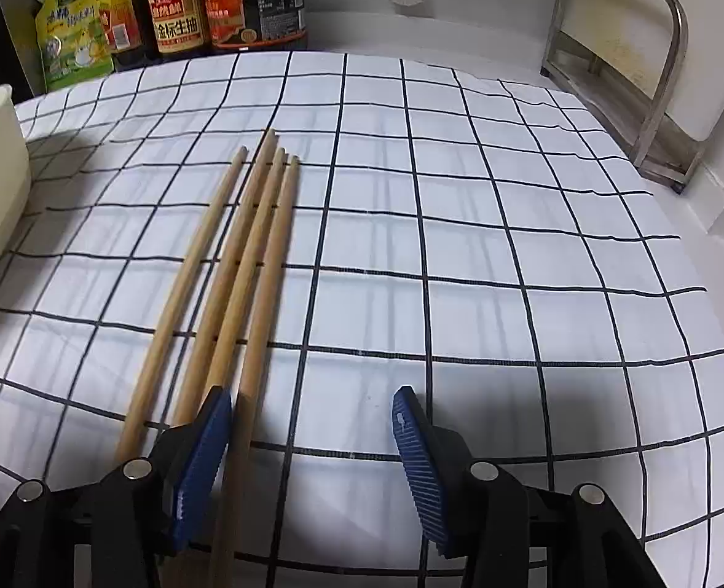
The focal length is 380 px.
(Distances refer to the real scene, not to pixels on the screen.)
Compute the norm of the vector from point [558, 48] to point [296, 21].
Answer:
~30.6 centimeters
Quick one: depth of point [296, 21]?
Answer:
~29.2 centimeters
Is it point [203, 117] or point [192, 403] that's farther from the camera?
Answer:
Point [203, 117]
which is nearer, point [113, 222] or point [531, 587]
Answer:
Point [531, 587]
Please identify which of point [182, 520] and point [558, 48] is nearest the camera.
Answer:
Point [182, 520]
